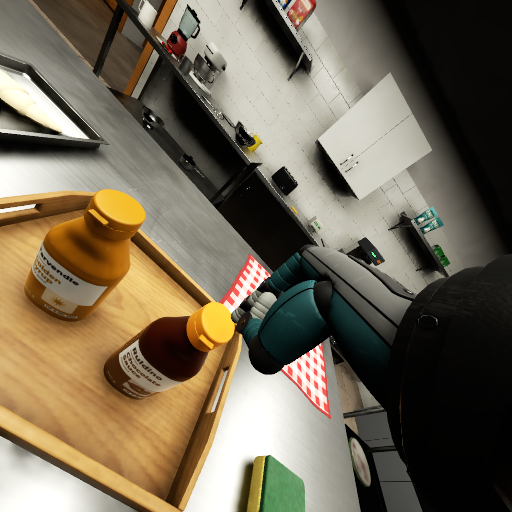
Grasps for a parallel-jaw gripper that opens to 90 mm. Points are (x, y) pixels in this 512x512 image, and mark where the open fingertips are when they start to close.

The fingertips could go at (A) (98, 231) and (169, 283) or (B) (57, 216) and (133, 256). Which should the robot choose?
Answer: B

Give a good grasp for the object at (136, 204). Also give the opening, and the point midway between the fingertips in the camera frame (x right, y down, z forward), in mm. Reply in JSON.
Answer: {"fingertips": [[49, 208], [147, 253]], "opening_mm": 73, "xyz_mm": [-132, -19, 161]}

